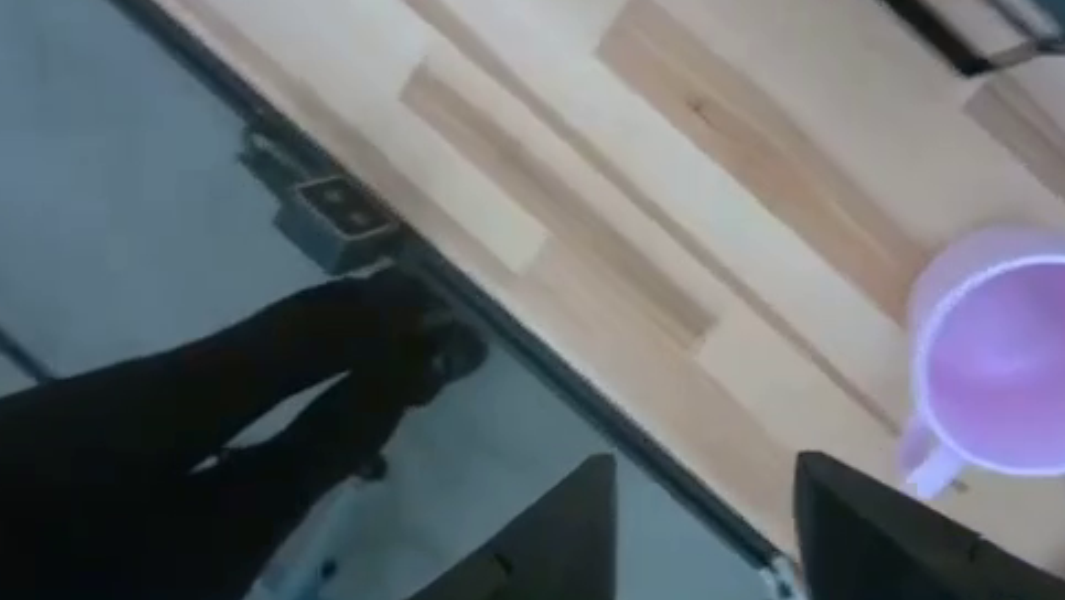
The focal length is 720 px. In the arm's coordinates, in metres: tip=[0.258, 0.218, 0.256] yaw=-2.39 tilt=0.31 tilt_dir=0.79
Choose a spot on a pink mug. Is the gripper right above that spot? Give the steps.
Pink mug: pixel (1044, 367)
Going straight down, the gripper lands at: (826, 203)
Gap right in the picture: about 0.108 m
Gap up in the picture: about -0.071 m
Picture right, in the arm's axes = (cos(yaw), sin(yaw)) = (cos(-2.39), sin(-2.39)) = (-0.731, -0.683)
Picture up, in the arm's axes = (-sin(yaw), cos(yaw)) = (0.683, -0.731)
Move = gap right * picture right + gap up * picture up = 0.108 * (-0.731, -0.683) + (-0.071) * (0.683, -0.731) = (-0.127, -0.022) m
New position = tip + move = (0.258, 0.218) + (-0.127, -0.022) = (0.131, 0.196) m
Distance to move = sqrt((-0.127)^2 + (-0.022)^2) = 0.129 m
Lined up (within 0.02 m)? 0.129 >= 0.02, so no
